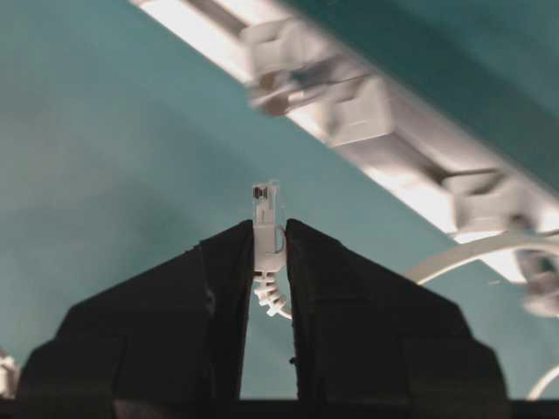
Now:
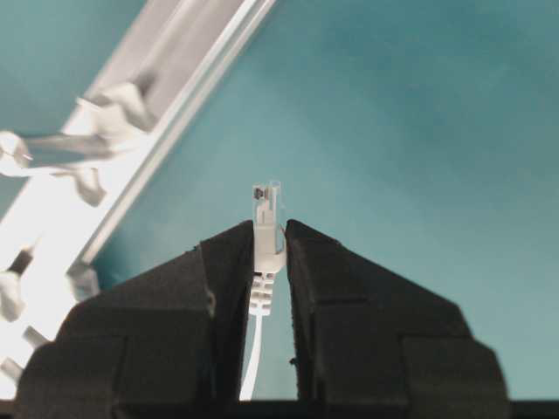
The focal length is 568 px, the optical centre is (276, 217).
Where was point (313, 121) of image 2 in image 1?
out of view
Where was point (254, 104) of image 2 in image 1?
out of view
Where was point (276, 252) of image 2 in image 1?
moved
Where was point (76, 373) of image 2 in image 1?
on the gripper
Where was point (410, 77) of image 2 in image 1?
out of view
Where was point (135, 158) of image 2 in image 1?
out of view
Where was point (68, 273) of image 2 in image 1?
out of view
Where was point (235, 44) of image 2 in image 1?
out of view
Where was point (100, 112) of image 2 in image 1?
out of view
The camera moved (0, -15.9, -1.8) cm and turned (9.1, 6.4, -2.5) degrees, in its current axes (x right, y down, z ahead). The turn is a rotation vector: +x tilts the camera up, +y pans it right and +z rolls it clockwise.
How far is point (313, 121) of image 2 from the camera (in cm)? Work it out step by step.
Match in image 1: out of view, so can't triangulate
Depth ~ 23.0 cm
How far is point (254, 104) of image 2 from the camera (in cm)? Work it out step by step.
Match in image 1: out of view, so can't triangulate
Depth ~ 23.3 cm
